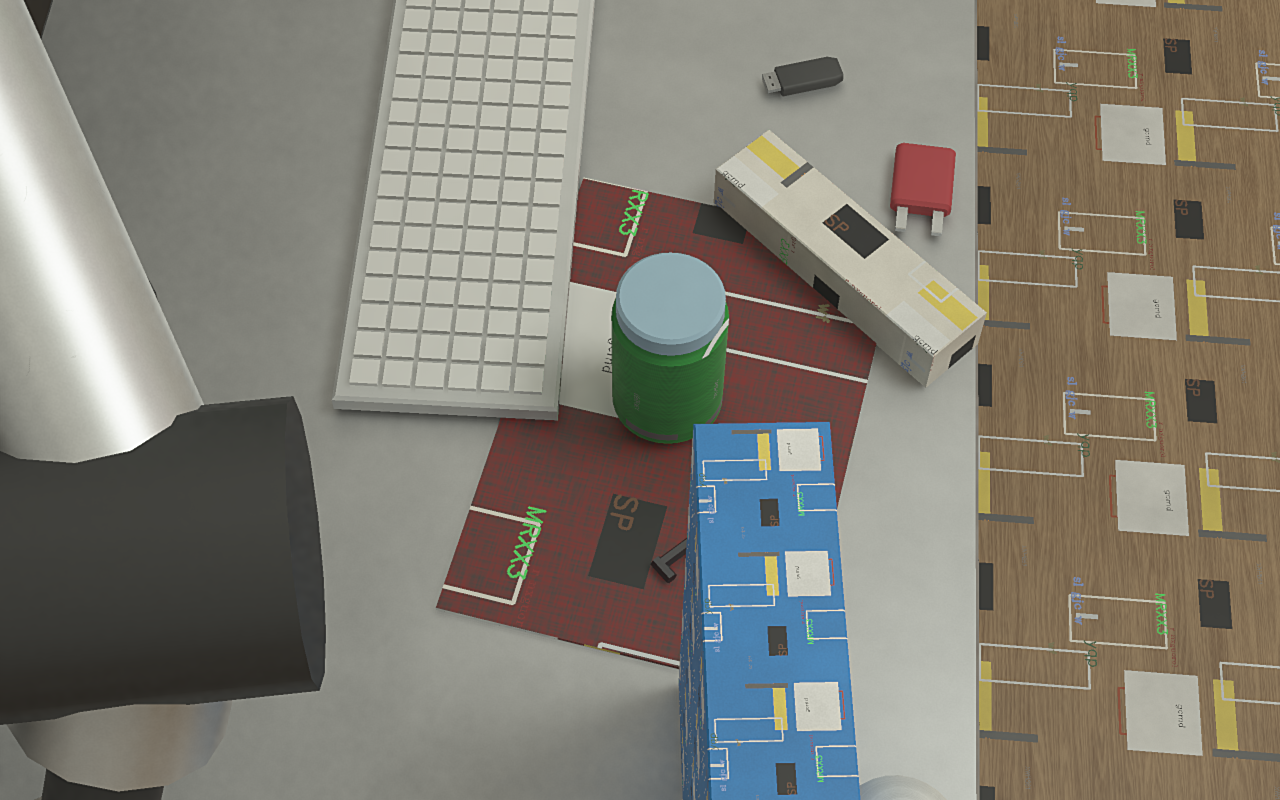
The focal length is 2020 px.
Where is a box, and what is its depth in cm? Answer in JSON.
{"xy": [849, 257], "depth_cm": 118.9}
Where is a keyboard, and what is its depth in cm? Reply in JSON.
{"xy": [469, 211], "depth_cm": 122.5}
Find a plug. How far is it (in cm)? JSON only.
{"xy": [922, 183], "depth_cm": 124.5}
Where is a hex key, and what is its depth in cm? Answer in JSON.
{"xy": [669, 560], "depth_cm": 111.8}
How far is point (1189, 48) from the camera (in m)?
2.378
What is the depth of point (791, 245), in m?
1.207
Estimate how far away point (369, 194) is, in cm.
123.4
